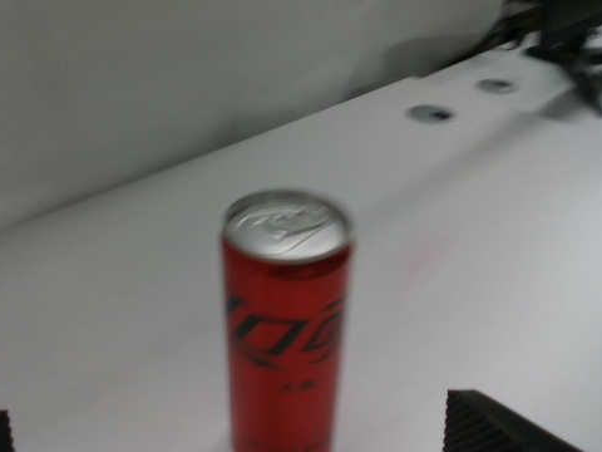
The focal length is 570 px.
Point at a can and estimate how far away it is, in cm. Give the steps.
Pixel: (285, 329)
Endpoints: (226, 320), (344, 320)
Size in pixels = 344 − 226 = 118 px
Physical size ≈ 4.7 cm
Depth = focal length × physical size / size in pixels = 570 × 4.7 / 118 = 22.7 cm
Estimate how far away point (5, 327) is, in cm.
36.8
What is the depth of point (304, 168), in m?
0.498
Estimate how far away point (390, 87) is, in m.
0.610
